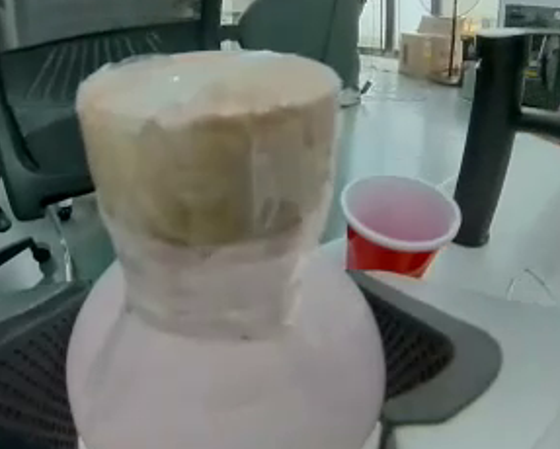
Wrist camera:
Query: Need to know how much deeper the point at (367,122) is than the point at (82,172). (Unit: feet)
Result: 4.9 feet
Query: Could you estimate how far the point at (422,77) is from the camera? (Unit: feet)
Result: 10.2 feet
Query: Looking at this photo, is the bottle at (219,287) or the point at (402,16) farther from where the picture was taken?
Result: the point at (402,16)
